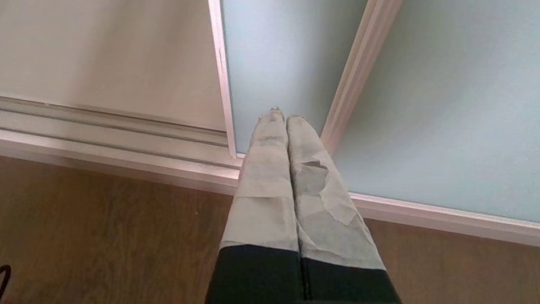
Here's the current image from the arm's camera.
Q1. What's the 3D distance the door at [482, 80] to the surface at [398, 125]?
A1. 4.3 inches

Q2. Which has the larger depth value, the door at [482, 80] or the surface at [347, 157]?
A2. the surface at [347, 157]

Q3. The surface at [398, 125] or the surface at [285, 42]: which one is farther away from the camera?
A3. the surface at [398, 125]

Q4. From the camera's viewpoint, is the surface at [386, 163] closer in than the surface at [504, 84]? Write 1 for yes and 0 for no.
A4. 0

Q5. What depth does the camera see the surface at [474, 105] at?
A5. 15.8 inches

